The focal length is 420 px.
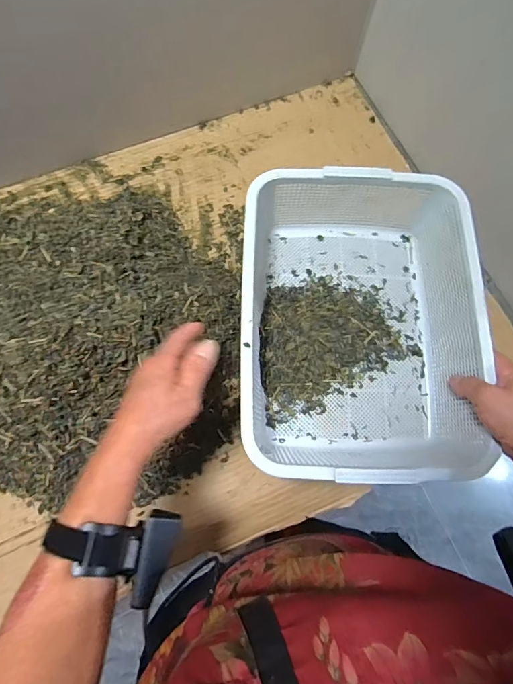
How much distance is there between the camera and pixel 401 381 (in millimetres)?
540

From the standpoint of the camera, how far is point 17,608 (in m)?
0.298

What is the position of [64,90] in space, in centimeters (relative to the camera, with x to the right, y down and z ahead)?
(-34.4, -45.1, 72.6)

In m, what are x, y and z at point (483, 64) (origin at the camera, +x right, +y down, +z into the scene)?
(0.295, -0.362, 0.530)

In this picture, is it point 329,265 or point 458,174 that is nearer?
point 329,265

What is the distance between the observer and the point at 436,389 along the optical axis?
53.2 centimetres

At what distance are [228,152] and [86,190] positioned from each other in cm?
24.0

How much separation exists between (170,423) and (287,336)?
205mm

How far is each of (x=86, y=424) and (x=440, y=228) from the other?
50.7cm

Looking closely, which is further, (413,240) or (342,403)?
(413,240)

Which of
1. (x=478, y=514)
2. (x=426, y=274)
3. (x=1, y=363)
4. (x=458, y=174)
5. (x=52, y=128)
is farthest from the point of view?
(x=478, y=514)

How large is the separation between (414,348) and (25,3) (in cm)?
78.5

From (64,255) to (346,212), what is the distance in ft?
1.244

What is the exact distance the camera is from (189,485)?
0.546 m

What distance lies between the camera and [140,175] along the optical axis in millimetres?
668

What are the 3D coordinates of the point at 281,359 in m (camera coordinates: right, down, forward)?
(0.031, 0.021, 0.514)

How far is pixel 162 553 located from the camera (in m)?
0.361

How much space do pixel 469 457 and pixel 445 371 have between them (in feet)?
0.401

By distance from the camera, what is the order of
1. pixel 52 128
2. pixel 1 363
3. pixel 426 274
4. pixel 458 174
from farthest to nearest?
pixel 52 128
pixel 458 174
pixel 426 274
pixel 1 363

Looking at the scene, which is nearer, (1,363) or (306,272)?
(1,363)

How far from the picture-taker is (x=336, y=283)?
0.562m

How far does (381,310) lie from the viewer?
55.7cm

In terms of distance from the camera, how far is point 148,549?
13.98 inches
